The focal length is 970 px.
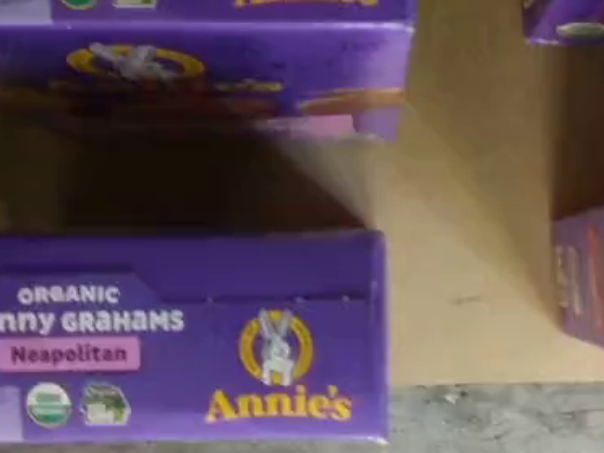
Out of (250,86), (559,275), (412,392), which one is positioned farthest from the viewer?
(412,392)

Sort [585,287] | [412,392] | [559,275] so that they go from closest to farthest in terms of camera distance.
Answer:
1. [585,287]
2. [559,275]
3. [412,392]

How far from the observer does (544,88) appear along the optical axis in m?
0.41

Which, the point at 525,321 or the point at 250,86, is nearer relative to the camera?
the point at 250,86

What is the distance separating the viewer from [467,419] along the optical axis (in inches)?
18.52

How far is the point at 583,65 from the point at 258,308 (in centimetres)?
24.8

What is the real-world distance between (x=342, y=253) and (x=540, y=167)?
8.56 inches

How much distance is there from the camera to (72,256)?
21.2cm

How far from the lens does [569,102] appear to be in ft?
1.33

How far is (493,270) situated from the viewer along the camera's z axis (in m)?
0.41

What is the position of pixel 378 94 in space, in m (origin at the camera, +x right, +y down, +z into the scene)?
(0.022, -0.039, 0.287)

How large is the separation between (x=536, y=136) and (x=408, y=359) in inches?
4.20

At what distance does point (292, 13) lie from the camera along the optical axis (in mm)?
212

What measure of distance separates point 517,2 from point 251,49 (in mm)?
211

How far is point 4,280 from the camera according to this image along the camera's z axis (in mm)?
213

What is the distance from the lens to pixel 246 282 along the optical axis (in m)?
0.21

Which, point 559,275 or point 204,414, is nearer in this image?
point 204,414

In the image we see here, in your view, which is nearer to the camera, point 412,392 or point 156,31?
point 156,31

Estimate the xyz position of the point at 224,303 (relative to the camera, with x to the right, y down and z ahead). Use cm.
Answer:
(-1.7, 1.7, 20.9)

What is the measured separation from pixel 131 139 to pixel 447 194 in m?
0.13

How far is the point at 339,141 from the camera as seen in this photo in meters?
0.41

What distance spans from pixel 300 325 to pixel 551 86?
0.24 metres

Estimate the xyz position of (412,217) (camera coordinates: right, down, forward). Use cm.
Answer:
(4.6, -0.4, 40.8)
